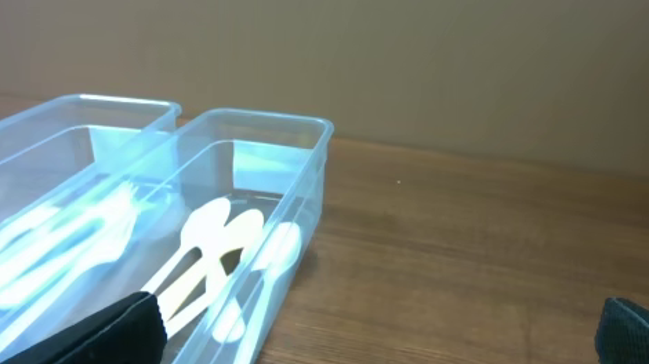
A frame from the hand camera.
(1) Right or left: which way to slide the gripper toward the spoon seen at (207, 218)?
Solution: I'd say left.
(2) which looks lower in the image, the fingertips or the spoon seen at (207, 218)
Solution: In the image, the fingertips appear lower than the spoon seen at (207, 218).
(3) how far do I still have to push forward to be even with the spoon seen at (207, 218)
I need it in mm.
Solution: Approximately 280 mm.
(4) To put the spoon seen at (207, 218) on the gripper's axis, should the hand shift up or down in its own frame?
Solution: The gripper should go down.
